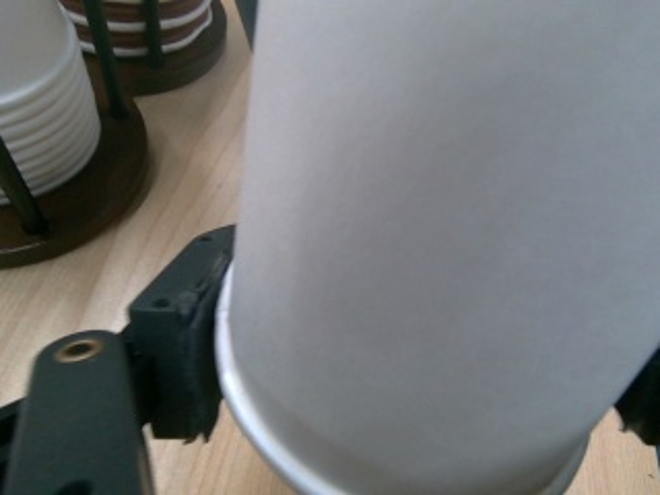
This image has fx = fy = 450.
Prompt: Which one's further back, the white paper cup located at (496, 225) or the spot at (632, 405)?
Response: the spot at (632, 405)

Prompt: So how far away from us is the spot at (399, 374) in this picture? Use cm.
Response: 5.8 cm

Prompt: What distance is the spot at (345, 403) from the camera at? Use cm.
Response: 6.3 cm

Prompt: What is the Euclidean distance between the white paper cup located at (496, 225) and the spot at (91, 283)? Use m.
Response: 0.171 m

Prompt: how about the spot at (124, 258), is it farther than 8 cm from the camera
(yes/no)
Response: yes

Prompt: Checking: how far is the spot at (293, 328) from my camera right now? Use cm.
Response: 6.3 cm

